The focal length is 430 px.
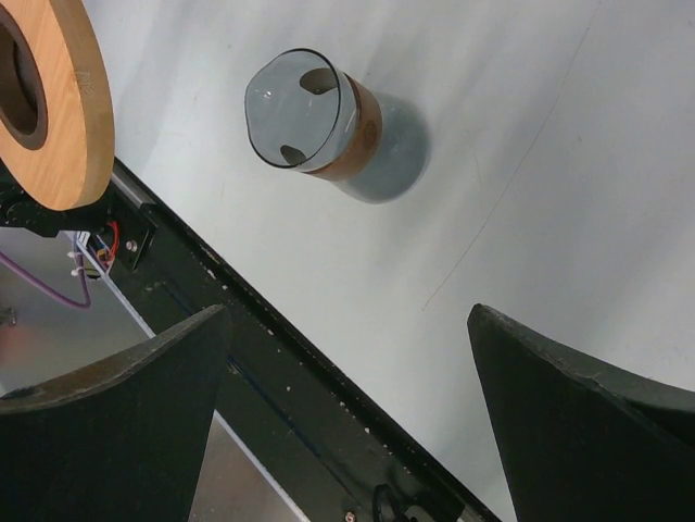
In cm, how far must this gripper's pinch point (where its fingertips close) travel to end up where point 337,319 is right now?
24.8

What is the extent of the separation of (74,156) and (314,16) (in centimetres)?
30.3

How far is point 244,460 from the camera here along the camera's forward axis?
45.1 centimetres

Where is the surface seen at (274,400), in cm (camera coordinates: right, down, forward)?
(-8.0, 13.9, 43.1)

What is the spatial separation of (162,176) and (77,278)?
0.747 ft

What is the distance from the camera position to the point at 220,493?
1.541 ft

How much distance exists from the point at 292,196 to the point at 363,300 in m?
0.13

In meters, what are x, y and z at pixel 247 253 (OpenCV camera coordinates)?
(-0.111, -0.010, 0.448)

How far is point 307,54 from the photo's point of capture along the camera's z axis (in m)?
0.25

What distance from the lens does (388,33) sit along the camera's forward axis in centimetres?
36.4

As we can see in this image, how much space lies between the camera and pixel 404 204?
1.181ft

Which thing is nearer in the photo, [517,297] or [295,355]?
[517,297]

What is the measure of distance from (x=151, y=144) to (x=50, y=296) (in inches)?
12.39

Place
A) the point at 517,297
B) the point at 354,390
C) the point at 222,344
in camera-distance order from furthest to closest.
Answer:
the point at 354,390
the point at 517,297
the point at 222,344

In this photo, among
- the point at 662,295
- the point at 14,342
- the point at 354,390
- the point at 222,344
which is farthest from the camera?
the point at 14,342

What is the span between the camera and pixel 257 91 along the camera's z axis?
0.28 metres

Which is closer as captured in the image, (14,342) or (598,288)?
(598,288)

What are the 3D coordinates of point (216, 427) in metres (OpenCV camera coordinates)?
(-0.151, 0.183, 0.471)

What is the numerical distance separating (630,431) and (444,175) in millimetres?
297

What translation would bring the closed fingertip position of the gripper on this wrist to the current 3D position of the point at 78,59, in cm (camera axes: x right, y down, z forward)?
(-10.0, -9.3, 0.6)

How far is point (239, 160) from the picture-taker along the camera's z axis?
451 millimetres

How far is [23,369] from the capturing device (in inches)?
27.25

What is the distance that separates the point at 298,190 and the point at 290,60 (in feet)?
0.54

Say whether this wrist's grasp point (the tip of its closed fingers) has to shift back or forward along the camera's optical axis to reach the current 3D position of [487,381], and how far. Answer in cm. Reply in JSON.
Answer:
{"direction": "back", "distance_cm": 2.0}

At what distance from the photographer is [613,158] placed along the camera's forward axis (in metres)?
0.28

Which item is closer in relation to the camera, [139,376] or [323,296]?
[139,376]

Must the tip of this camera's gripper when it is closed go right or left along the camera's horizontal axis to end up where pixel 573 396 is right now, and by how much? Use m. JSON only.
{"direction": "right", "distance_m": 0.043}
